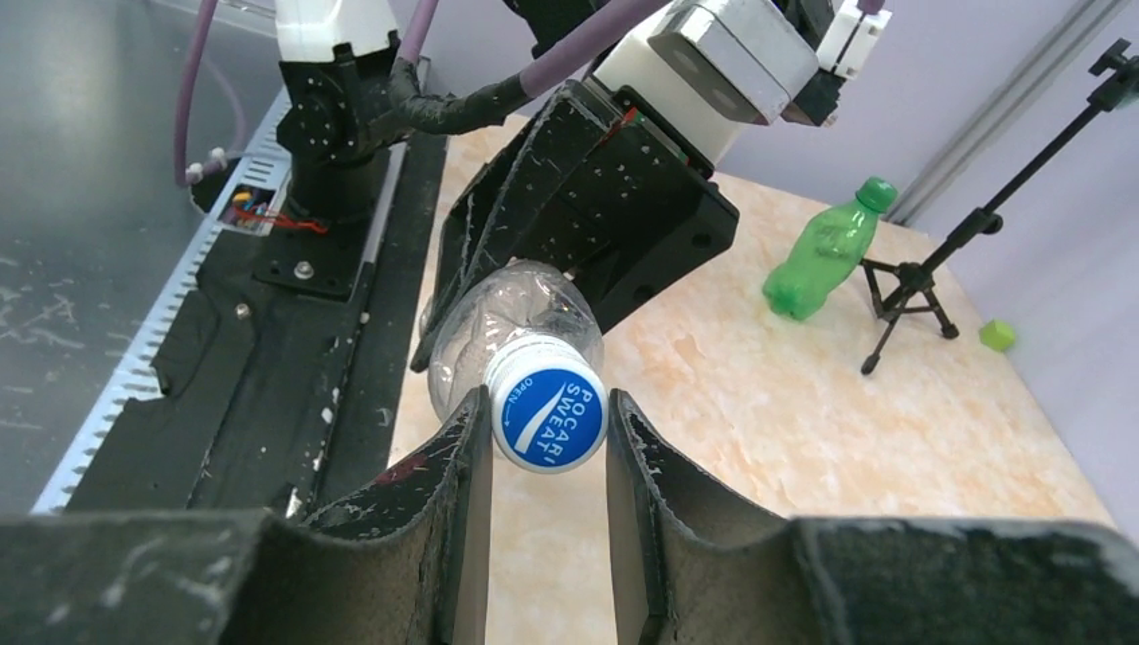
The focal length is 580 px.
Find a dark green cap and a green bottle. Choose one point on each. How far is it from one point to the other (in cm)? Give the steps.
Dark green cap: pixel (876, 194), depth ≈ 51.1 cm
Green bottle: pixel (836, 238), depth ≈ 54.0 cm
Gap in the image plane ≈ 4.2 cm
Depth gap = 54.0 - 51.1 = 2.9 cm
Straight-line distance = sqrt(gap in the image plane^2 + depth gap^2) = sqrt(4.2^2 + 2.9^2) = 5.1 cm
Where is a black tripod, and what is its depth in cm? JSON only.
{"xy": [970, 227], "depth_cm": 56.6}
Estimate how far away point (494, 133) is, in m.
0.658
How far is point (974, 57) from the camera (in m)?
0.729
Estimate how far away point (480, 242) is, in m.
0.221
